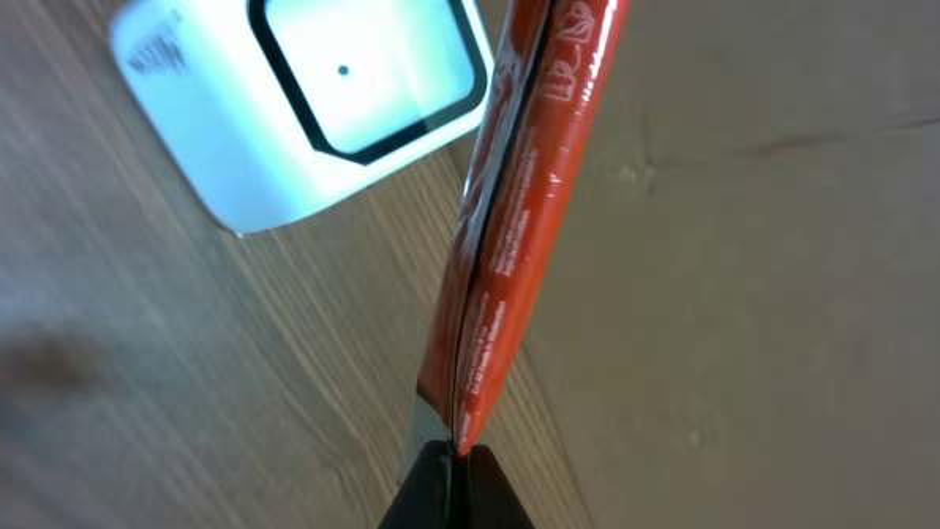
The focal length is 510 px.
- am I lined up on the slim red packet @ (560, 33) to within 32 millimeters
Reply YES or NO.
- NO
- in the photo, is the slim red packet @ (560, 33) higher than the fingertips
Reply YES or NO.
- YES.
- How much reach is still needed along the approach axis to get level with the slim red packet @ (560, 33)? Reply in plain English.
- The approach depth from the fingertips to the slim red packet @ (560, 33) is about 10 millimeters.
